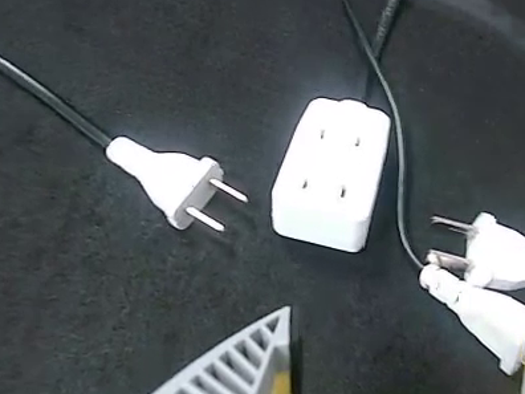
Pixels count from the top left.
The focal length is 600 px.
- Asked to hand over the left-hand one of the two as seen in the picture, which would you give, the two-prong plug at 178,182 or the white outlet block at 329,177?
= the two-prong plug
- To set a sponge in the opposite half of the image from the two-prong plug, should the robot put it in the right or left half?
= right
